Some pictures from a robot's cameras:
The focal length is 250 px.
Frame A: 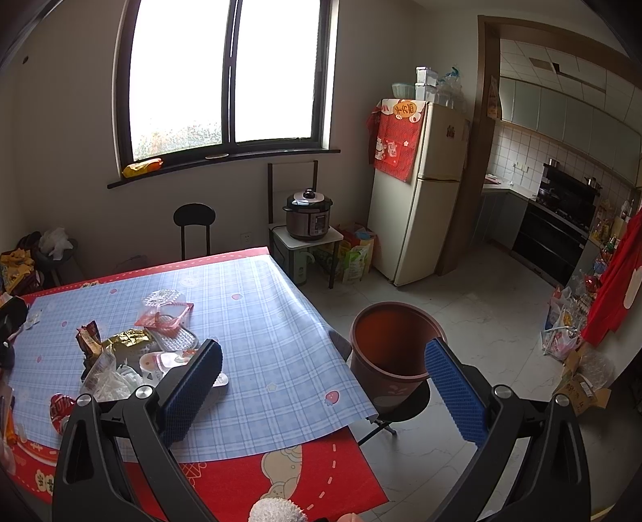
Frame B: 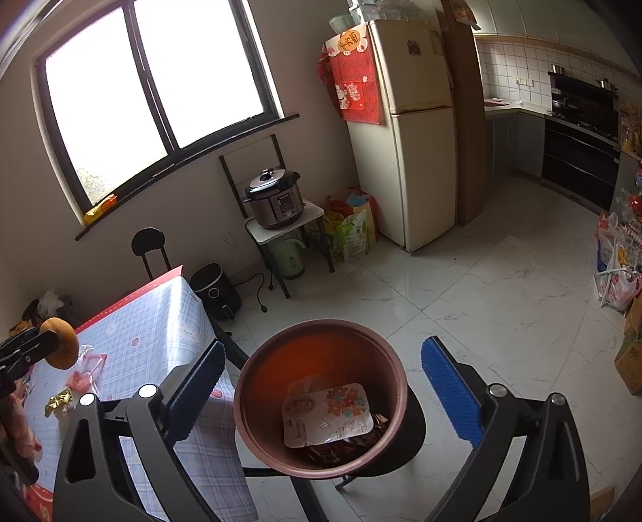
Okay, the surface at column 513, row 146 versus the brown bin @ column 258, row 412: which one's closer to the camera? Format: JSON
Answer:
{"result": "brown bin @ column 258, row 412"}
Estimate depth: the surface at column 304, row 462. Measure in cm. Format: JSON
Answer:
{"result_cm": 32.4}
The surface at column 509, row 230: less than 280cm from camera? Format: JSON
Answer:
{"result": true}
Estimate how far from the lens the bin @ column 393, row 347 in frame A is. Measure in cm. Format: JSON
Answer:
{"result_cm": 72.3}
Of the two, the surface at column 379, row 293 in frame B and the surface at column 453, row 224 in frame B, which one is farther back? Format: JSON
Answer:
{"result": "surface at column 453, row 224 in frame B"}
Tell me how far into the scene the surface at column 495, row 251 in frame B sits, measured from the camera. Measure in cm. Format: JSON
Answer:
{"result_cm": 131.8}
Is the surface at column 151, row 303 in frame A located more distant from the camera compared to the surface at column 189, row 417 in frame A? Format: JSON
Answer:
{"result": true}
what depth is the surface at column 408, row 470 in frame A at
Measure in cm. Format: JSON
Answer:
{"result_cm": 75.7}
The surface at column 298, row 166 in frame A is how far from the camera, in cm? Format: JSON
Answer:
{"result_cm": 162.2}
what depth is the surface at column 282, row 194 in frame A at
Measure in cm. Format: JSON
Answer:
{"result_cm": 167.6}
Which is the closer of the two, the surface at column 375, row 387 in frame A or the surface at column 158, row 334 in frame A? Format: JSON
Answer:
{"result": "surface at column 158, row 334 in frame A"}
